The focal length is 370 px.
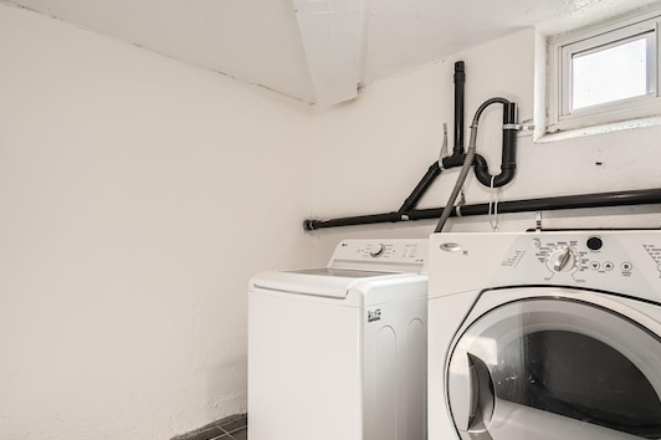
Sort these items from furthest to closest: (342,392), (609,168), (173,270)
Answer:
(173,270)
(609,168)
(342,392)

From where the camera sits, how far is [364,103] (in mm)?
2163

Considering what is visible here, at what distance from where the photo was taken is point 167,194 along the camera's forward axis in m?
1.74

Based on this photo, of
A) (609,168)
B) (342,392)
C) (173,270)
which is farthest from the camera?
(173,270)

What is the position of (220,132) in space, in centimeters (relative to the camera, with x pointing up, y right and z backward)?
(46, -58, -195)

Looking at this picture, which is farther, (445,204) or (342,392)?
(445,204)

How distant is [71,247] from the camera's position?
1.47 meters

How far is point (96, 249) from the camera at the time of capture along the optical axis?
153 centimetres

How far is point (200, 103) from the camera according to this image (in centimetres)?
188

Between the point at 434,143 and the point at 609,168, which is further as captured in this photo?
the point at 434,143

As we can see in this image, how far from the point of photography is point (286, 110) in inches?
89.6

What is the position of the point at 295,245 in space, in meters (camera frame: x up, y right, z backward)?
(-0.16, -0.22, -2.27)

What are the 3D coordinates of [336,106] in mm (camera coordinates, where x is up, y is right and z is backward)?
(700, 34, -2306)

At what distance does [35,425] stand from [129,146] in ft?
3.78

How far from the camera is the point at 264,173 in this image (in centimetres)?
213

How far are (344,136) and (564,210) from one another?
1.23 meters

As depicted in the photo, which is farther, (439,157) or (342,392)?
(439,157)

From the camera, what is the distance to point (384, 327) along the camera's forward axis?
1.12 m

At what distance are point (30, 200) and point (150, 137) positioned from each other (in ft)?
1.76

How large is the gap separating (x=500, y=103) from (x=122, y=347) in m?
1.97

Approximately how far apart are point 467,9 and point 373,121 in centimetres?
75

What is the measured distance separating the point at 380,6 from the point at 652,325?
4.42 ft

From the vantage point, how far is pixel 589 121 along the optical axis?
1560 millimetres
